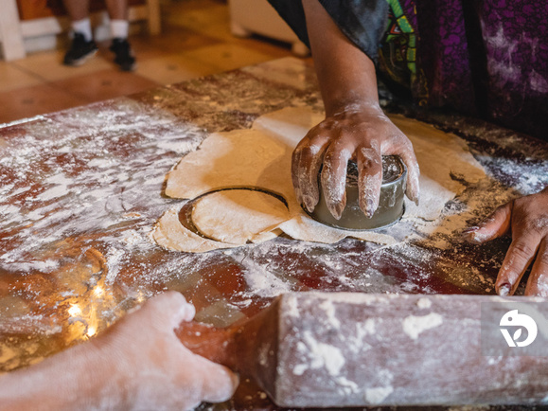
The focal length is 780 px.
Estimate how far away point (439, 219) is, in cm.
79.2
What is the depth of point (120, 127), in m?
0.956
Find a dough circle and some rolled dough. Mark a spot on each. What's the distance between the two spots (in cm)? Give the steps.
Dough circle: at (238, 215), depth ~ 78.0 cm
Rolled dough: at (274, 172), depth ~ 85.8 cm
Offset in the image plane ~ 5.4 cm
Depth offset = 85.8 - 78.0 = 7.8 cm
Straight-line distance = sqrt(offset in the image plane**2 + depth offset**2) = sqrt(5.4**2 + 7.8**2) = 9.5 cm
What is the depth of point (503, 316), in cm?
58.1
